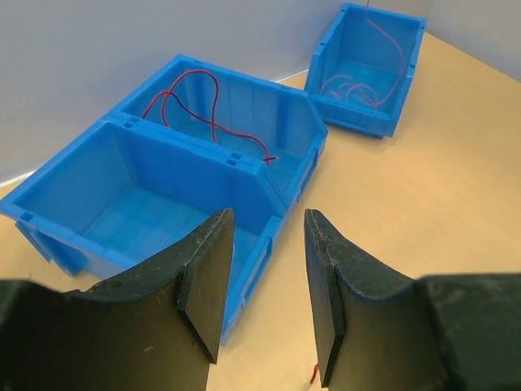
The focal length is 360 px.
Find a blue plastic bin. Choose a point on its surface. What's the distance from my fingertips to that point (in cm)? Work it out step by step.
Where the fingertips would meet: pixel (268, 215), depth ≈ 14.9 cm
Blue plastic bin: pixel (356, 53), depth ≈ 70.6 cm
Forward = object depth - fingertip depth = 70.6 - 14.9 = 55.7 cm
Right of the fingertips ≈ 15.2 cm
Down from the fingertips ≈ -25.7 cm
Straight-line distance = sqrt(forward^2 + right^2 + down^2) = sqrt(55.7^2 + 15.2^2 + (-25.7)^2) = 63.2 cm
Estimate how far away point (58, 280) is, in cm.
40.0
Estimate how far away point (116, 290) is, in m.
0.068
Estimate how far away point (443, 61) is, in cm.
76.1
